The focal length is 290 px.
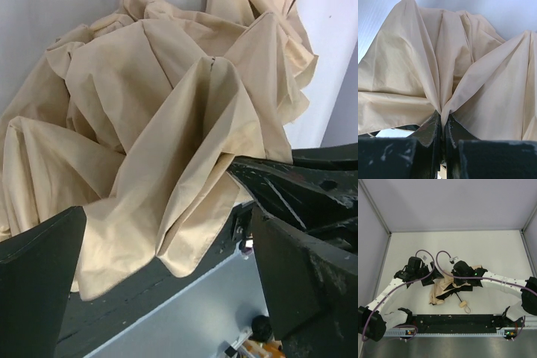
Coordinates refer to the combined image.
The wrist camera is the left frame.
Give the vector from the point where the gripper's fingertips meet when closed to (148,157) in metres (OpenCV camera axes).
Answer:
(-0.010, -0.031, 0.015)

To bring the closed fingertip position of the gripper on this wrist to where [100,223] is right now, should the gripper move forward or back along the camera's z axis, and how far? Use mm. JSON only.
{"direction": "forward", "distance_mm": 26}

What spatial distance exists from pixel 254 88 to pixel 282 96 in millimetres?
50

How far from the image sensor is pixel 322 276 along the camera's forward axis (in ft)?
0.265

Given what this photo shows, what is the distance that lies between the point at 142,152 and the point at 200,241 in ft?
0.253

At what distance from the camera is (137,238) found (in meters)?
0.189

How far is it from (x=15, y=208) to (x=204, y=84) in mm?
143

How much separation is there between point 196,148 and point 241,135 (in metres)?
0.029

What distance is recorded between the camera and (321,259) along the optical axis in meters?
0.086

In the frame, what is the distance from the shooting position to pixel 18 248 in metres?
0.090

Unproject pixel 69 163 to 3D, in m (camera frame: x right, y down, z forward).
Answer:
(-0.070, -0.010, 0.184)

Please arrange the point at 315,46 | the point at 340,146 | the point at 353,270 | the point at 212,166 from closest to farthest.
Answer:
the point at 353,270 → the point at 212,166 → the point at 340,146 → the point at 315,46

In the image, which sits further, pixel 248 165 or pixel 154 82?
pixel 248 165

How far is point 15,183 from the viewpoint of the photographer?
7.16 inches

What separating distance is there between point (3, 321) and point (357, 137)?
2.704ft

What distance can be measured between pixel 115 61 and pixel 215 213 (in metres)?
0.119

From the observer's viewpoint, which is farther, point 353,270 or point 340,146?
point 340,146

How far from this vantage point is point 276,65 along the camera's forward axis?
0.670ft

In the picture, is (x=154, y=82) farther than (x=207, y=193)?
No

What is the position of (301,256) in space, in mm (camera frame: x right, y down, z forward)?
(38, 24, 93)

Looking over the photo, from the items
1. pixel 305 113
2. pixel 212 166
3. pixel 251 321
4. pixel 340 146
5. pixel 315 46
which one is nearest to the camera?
pixel 212 166

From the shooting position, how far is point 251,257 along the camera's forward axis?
0.671 meters

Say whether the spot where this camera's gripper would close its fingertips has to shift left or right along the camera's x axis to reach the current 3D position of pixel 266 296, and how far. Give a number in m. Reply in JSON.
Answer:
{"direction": "right", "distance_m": 0.045}

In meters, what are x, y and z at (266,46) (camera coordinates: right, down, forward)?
(0.060, -0.092, 0.203)

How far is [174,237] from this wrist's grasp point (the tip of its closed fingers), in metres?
0.036

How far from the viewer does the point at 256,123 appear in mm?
180

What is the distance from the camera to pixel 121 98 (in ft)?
0.574
